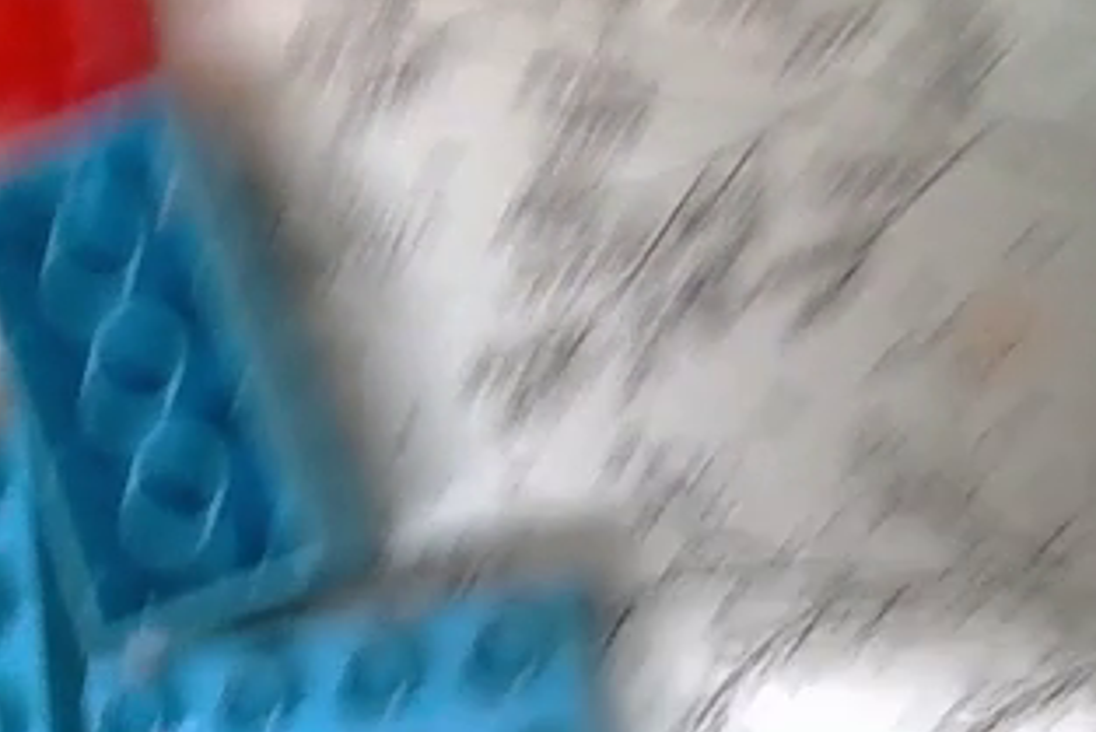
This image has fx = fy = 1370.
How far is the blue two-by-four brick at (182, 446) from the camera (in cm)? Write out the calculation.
Physical size ≈ 6.5 cm
Edges: (78, 133), (239, 618)
Size in the image = √((239 − 78)² + (618 − 133)²) = 511 px
Distance = focal length × physical size / size in the image = 1370 × 6.5 / 511 = 17.4 cm
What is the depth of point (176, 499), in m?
0.171
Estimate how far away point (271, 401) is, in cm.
16.8
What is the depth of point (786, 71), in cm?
18.5
